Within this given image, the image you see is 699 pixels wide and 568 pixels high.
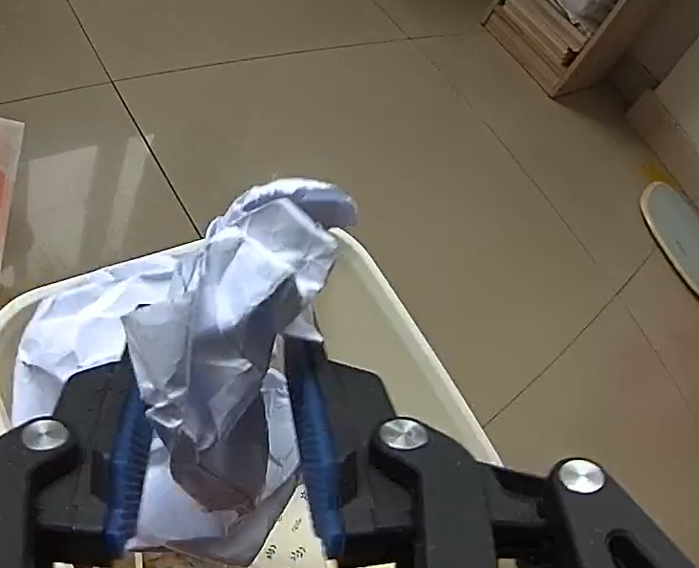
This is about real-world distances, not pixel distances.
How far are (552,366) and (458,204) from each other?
26.8 cm

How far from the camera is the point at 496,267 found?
0.814 m

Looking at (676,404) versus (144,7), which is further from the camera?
(676,404)

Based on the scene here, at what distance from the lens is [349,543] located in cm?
7.4

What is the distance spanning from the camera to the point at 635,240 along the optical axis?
1023 millimetres

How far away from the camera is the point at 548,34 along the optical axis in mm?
1117

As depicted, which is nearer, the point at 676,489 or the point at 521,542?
the point at 521,542

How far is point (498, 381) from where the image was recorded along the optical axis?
712 millimetres

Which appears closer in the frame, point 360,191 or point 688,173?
point 360,191

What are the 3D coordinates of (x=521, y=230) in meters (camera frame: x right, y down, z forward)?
(0.266, -0.073, 0.879)

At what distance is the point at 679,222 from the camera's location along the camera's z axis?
1.131m

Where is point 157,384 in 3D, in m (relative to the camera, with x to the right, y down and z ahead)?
(-0.032, 0.018, 0.098)

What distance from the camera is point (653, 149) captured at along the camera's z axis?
1.276 m

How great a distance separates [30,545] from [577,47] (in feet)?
4.119

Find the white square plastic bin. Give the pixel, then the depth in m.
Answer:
(406, 334), 0.332 m

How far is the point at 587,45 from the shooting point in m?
1.055

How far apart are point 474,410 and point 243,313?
2.040ft

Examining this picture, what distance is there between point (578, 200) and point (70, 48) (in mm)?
862
